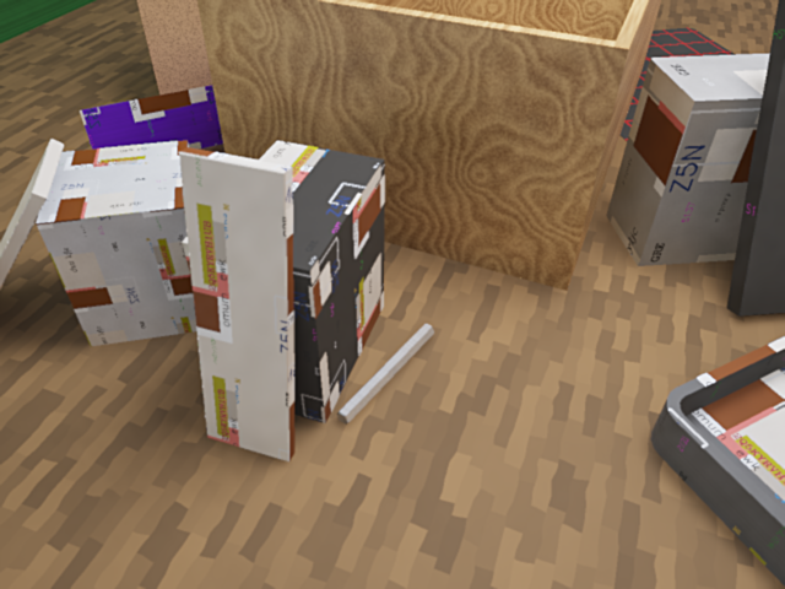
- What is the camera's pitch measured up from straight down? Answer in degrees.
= 48
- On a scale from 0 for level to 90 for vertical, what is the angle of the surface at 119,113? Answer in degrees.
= 90
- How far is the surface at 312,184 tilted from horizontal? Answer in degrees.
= 0
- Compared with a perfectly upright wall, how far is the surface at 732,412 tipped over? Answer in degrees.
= 90
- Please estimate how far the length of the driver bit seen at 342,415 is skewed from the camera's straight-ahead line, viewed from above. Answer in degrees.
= 35
